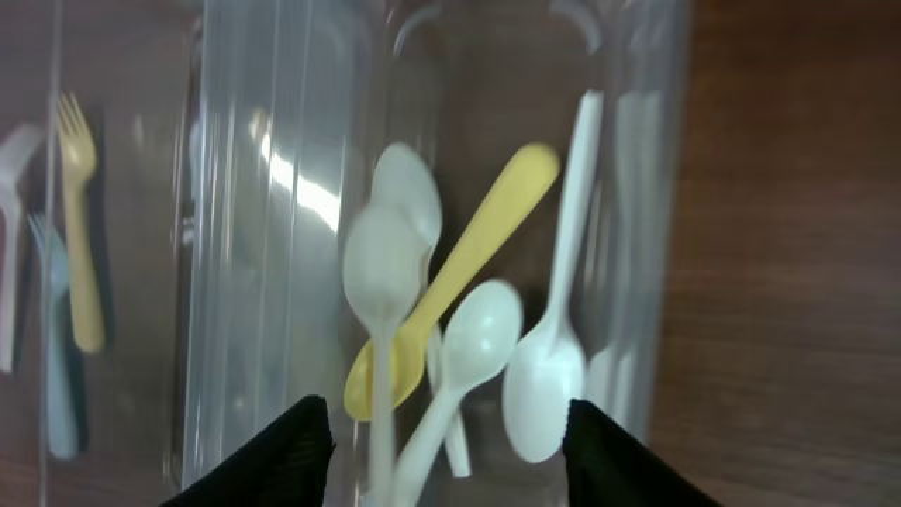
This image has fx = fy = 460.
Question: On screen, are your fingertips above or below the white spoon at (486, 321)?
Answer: In the image, the fingertips are below the white spoon at (486, 321).

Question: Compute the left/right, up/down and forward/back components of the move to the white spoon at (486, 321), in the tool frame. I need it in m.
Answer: Go 0.018 meters right, 0.046 meters down and 0.108 meters forward.

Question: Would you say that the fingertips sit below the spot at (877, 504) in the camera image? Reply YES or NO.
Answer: NO.

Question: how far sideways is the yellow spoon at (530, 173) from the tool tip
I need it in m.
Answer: Best guess: 0.037 meters right.

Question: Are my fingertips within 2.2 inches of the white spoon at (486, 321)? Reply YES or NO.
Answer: NO.

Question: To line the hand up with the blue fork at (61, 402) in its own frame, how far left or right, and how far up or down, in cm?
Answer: Aligning the claw with the blue fork at (61, 402) in gripper coordinates takes 25.1 centimeters left and 13.9 centimeters down.

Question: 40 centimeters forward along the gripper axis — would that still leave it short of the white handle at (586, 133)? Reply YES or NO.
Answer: NO.

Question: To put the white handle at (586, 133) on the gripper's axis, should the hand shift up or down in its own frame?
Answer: Shift up.

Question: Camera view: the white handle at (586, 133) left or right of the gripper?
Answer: Right for the white handle at (586, 133).

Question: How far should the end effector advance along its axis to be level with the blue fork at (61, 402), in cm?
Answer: The blue fork at (61, 402): 15.3 centimeters.

